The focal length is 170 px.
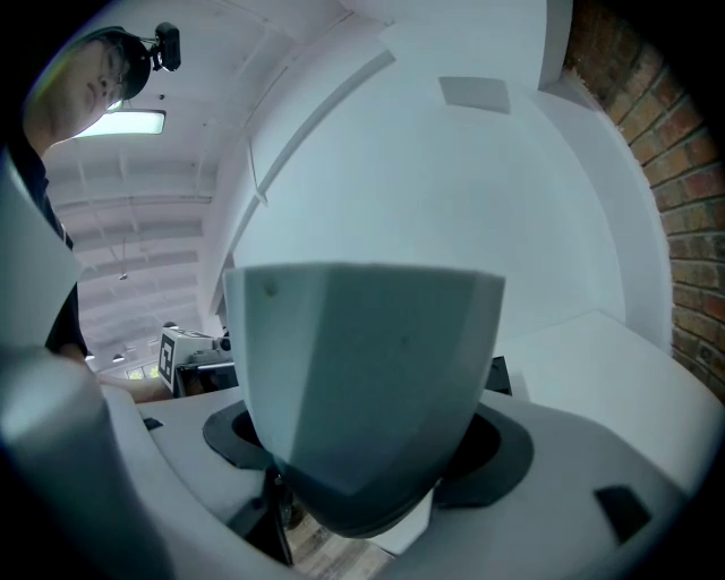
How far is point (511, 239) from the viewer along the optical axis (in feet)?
1.368

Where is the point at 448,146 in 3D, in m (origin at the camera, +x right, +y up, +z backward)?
(0.299, 0.512, -0.452)

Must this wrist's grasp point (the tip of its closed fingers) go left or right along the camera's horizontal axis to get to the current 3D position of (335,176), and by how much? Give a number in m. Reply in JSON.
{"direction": "left", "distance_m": 0.122}

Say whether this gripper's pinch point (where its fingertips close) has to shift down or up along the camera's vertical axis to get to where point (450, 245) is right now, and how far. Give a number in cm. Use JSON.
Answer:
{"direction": "up", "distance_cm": 21.5}

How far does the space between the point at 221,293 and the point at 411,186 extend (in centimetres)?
363.3

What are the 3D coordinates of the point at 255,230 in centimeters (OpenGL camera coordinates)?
(-90.6, 53.3, -126.8)

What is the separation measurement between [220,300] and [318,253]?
3534 mm

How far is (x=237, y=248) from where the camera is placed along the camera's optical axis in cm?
158.4

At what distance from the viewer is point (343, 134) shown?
2.169 feet

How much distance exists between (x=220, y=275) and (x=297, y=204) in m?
2.080

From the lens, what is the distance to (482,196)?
439 millimetres

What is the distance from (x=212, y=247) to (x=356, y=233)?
9.139ft

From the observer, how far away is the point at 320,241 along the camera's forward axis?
85.7cm

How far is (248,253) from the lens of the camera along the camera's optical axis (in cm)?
141.3

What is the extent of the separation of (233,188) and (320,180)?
53.21 inches

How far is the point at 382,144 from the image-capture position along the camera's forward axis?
577mm

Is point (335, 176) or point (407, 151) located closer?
point (407, 151)

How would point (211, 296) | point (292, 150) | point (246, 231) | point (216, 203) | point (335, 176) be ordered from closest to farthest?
1. point (335, 176)
2. point (292, 150)
3. point (246, 231)
4. point (216, 203)
5. point (211, 296)

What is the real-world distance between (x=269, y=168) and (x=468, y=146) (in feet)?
3.948

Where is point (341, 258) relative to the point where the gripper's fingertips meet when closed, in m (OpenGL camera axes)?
(-0.091, 0.215, -0.687)

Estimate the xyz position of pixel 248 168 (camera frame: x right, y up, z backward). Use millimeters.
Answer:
(-992, 1093, -1133)

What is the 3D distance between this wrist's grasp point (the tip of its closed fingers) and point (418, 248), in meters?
0.571

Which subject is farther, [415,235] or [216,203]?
[216,203]

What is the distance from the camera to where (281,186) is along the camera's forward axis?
3.226ft

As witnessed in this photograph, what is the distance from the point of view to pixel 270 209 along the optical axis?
1.096 metres

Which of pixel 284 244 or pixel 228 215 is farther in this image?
pixel 228 215

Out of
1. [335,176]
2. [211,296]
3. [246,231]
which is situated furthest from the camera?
[211,296]
